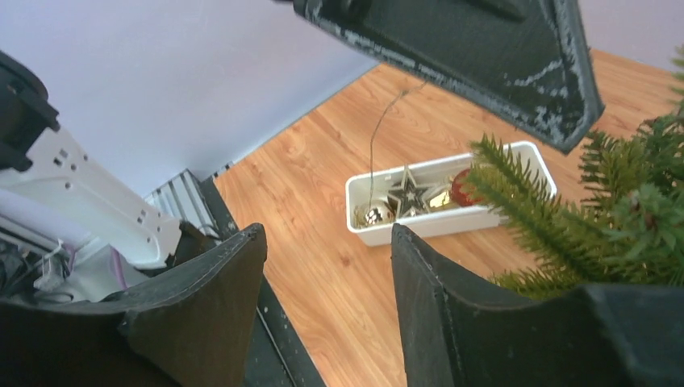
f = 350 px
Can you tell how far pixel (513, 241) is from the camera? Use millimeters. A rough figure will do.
Around 465 millimetres
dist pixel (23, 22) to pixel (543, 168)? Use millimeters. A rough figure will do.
Around 755 millimetres
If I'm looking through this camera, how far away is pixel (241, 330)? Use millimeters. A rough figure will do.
Around 110 millimetres
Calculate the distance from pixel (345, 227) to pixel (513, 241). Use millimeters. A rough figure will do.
Around 244 millimetres
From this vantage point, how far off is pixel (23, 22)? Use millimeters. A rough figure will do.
Around 498 millimetres
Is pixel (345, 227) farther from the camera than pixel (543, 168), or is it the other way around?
Pixel (345, 227)
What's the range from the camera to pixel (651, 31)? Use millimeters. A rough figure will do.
Around 534 millimetres
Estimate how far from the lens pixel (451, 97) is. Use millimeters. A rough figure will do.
Around 659 millimetres
